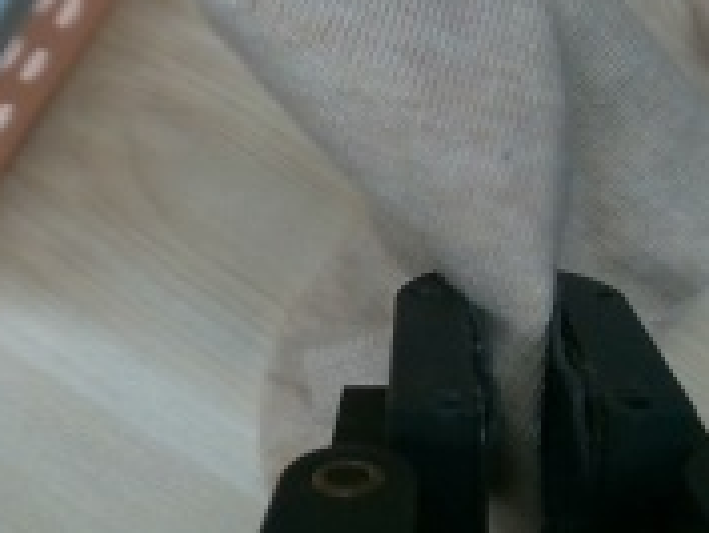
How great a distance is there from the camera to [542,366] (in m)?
0.09

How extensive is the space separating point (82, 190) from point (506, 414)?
165 mm

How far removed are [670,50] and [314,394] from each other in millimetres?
126

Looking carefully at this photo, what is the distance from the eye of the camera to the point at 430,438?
0.254ft

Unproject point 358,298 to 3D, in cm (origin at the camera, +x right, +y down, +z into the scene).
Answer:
(0.2, 0.8, 22.2)

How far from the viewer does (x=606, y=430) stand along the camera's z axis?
0.247ft

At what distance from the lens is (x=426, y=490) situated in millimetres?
78

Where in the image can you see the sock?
[522,150]

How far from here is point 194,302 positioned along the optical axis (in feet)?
0.76

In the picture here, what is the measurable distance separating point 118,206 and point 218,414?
0.06 m

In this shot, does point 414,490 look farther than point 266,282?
No

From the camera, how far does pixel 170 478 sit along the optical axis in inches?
9.24

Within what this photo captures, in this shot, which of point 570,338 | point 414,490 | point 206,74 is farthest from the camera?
point 206,74

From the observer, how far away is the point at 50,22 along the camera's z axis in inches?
7.84

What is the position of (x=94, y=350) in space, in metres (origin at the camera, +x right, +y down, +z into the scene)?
(-0.068, 0.022, 0.234)

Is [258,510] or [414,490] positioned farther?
[258,510]

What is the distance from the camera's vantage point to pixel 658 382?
0.258ft
